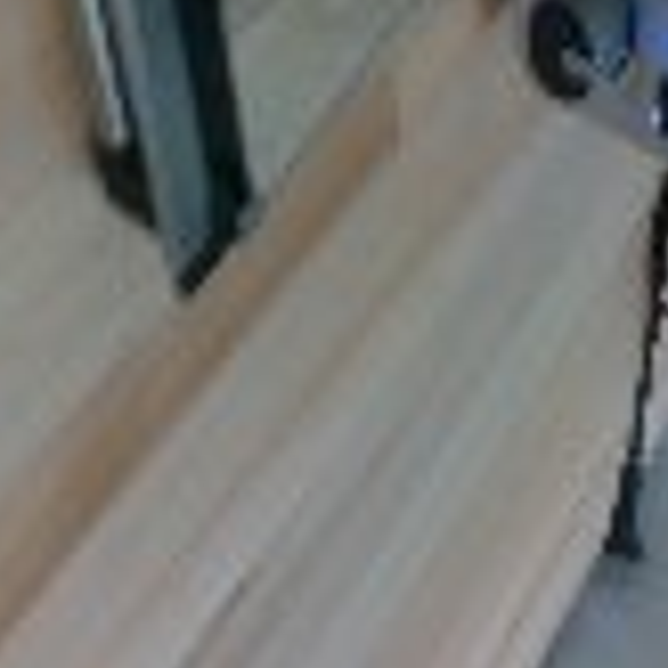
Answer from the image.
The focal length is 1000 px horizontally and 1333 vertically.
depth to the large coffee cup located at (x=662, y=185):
large coffee cup not visible
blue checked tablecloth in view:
no
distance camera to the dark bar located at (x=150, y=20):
24.5 cm
